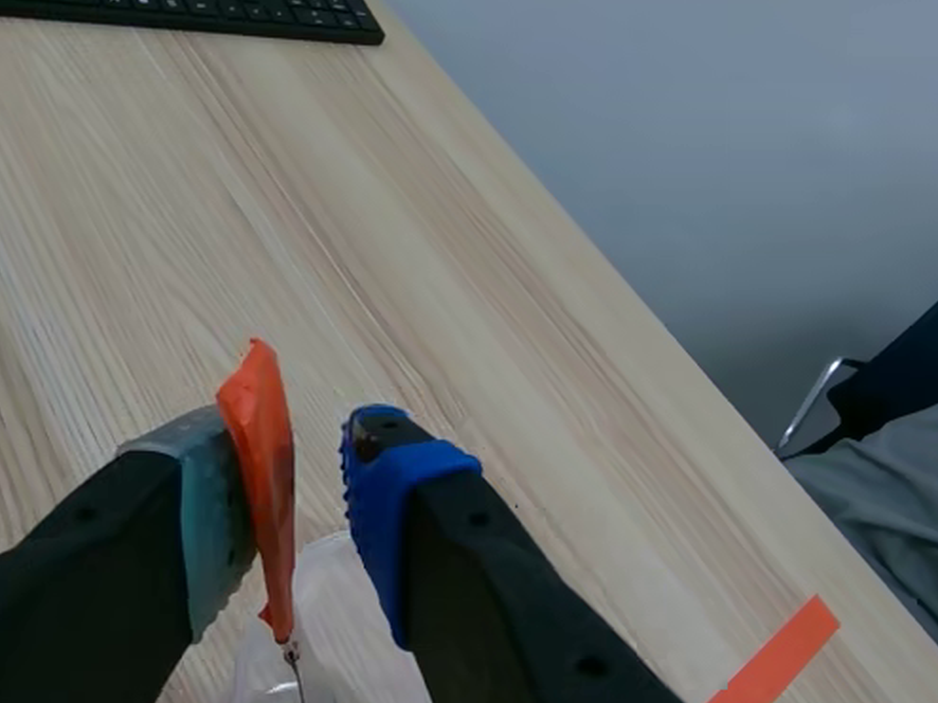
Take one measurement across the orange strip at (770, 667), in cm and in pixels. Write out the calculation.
Actual span ≈ 2.2 cm
Opposite edges: (756, 653), (788, 685)
Apparent span = sqrt((788 - 756)^2 + (685 - 653)^2) = 45 px
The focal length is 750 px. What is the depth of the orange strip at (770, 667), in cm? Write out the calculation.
Distance = focal length * actual span / apparent span = 750 * 2.2 / 45 = 36.7 cm
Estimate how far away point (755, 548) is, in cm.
41.2
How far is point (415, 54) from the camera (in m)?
0.584
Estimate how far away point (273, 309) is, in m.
0.368
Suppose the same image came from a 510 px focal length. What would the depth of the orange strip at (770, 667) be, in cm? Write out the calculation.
Distance = focal length * actual span / apparent span = 510 * 2.2 / 45 = 24.9 cm
